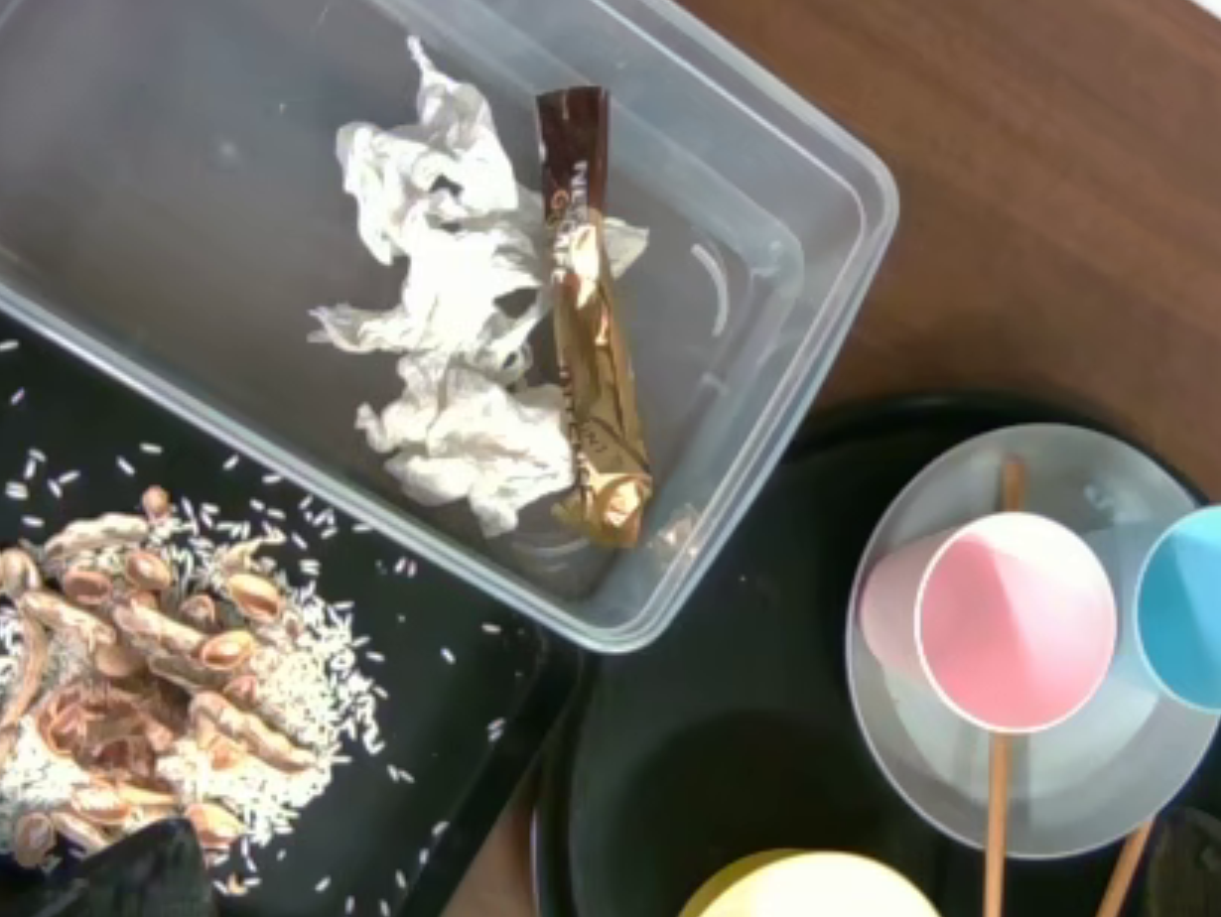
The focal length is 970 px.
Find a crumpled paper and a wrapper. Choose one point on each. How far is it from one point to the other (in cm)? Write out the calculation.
Crumpled paper: pixel (433, 436), depth: about 34.7 cm
Wrapper: pixel (591, 376), depth: about 35.2 cm
Offset across the image: about 6.0 cm
Depth offset = 35.2 - 34.7 = 0.5 cm
Straight-line distance = sqrt(offset across the image^2 + depth offset^2) = sqrt(6.0^2 + 0.5^2) = 6.0 cm
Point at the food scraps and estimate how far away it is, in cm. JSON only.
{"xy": [120, 689], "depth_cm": 33.7}
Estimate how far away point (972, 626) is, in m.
0.35
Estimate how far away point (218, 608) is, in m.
0.35
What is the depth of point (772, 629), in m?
0.41
